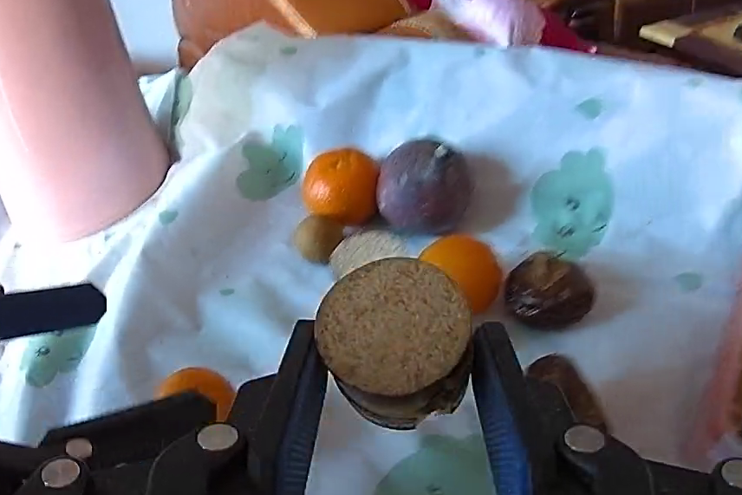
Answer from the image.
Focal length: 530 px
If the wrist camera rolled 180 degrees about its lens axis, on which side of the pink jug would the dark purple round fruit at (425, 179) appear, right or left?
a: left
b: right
a
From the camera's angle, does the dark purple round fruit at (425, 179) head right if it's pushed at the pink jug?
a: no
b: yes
a
